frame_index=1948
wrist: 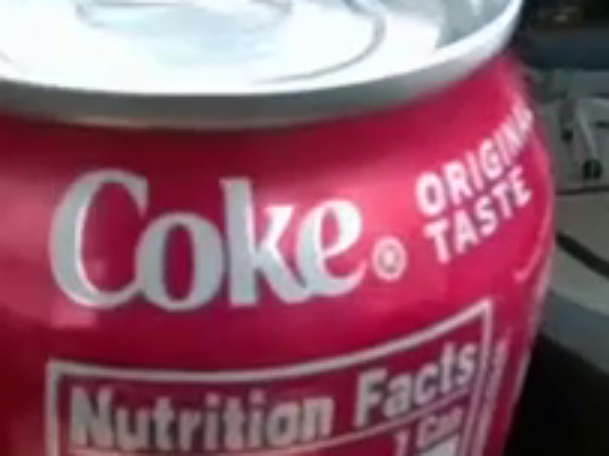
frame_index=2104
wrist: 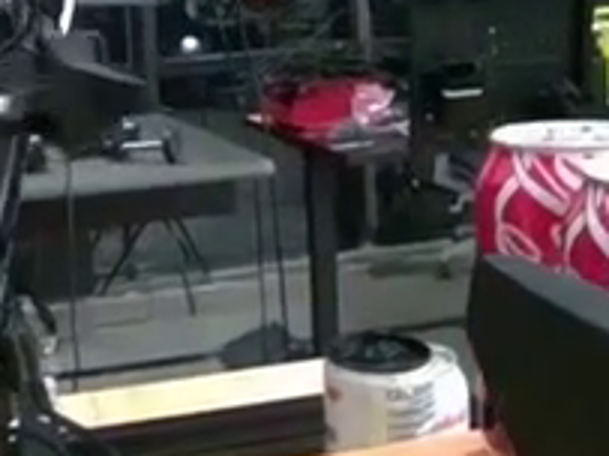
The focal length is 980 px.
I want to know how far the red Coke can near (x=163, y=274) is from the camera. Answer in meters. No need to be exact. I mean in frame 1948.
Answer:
0.06 metres
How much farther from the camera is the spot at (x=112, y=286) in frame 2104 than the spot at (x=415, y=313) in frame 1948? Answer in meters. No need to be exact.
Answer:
3.74 metres
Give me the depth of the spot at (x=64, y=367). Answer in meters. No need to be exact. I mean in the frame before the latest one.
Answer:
0.06 metres
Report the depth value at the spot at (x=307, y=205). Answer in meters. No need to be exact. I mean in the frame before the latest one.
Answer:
0.06 metres
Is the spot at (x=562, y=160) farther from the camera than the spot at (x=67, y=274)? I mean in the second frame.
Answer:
no
